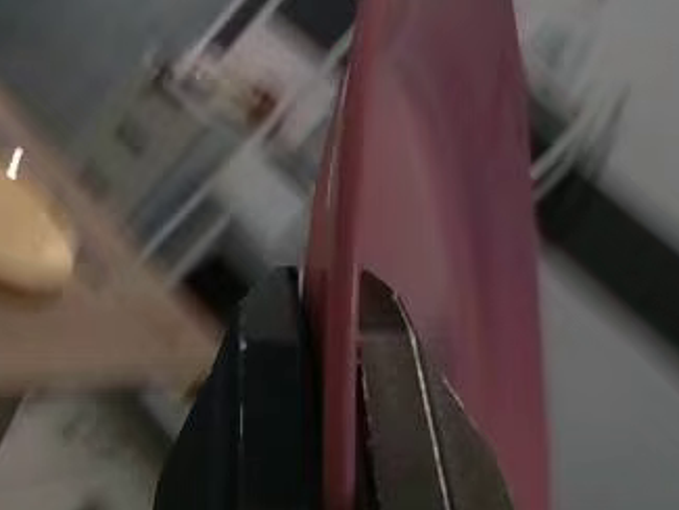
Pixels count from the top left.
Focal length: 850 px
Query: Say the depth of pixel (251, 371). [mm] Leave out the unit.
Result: 79
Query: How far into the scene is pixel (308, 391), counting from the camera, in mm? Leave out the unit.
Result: 79
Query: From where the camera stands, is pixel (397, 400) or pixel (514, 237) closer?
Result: pixel (397, 400)
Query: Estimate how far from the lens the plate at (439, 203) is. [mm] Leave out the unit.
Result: 187
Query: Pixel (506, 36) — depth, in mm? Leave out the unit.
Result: 200
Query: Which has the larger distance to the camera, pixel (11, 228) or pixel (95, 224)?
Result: pixel (95, 224)
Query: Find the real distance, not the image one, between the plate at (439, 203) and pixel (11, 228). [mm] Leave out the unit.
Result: 449
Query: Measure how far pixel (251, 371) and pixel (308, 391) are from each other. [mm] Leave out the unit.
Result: 5
